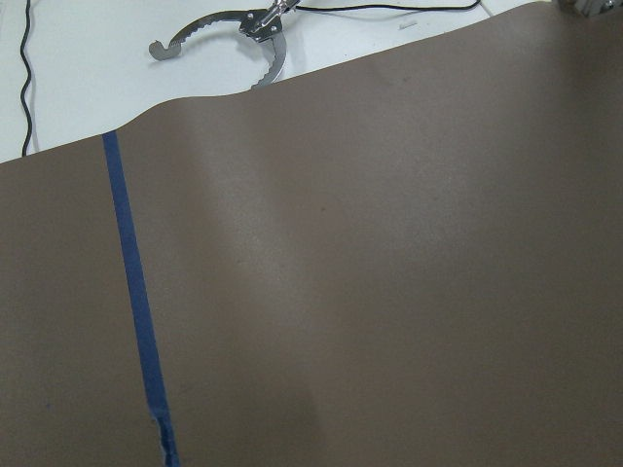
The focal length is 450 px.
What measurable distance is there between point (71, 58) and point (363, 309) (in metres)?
0.473

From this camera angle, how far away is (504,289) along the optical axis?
0.257 m

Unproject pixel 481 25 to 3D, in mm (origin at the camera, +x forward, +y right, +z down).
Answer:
(357, 134, -167)

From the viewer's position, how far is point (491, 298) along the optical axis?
25.5 centimetres

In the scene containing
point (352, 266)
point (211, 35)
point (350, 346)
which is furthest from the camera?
point (211, 35)

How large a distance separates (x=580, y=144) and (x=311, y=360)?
0.227 metres

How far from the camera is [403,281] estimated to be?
26.2cm

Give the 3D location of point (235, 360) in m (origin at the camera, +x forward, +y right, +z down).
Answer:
(0.246, -0.042, 0.067)

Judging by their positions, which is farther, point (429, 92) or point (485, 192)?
point (429, 92)

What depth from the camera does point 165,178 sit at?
304mm

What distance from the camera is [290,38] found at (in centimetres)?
51.7

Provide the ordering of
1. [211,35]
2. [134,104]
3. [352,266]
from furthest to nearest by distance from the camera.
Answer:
[211,35]
[134,104]
[352,266]

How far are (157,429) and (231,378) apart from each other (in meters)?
0.044

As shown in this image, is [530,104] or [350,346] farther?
[530,104]

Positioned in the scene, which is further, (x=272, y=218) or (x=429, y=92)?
(x=429, y=92)

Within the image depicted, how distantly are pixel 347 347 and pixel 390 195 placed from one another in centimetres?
10.2

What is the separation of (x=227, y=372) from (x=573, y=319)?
0.625 ft

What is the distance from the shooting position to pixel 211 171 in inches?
11.99

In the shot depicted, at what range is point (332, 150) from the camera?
308 mm

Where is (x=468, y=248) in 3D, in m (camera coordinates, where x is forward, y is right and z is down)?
(0.270, 0.093, 0.007)

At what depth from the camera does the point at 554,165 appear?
0.294 metres

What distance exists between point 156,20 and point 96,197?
34.0 centimetres

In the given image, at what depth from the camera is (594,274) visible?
0.258 metres
